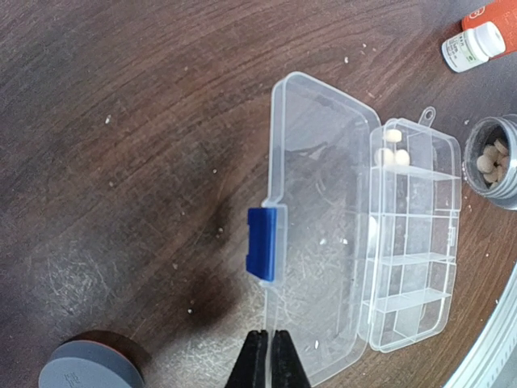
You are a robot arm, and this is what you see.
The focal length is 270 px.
Q1. Which object has less sideways clearance from the picture's right border, the bottle @ x=471, y=48 or the grey cap @ x=79, y=364?
A1. the bottle

Q2. If the wrist camera were aimed at the grey cap @ x=79, y=364, which way should it pan to aim at the bottle @ x=471, y=48, right or left?
A2. right

Q3. Using the usual image convention with the origin at the top-left corner, which has a smaller row index: the grey cap @ x=79, y=364 or the bottle @ x=471, y=48?
A3. the bottle

